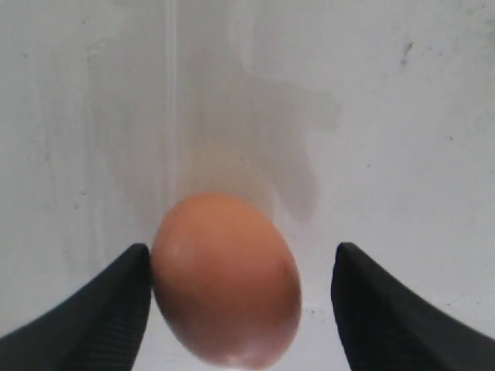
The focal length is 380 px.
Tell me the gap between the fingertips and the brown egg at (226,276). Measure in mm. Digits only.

18

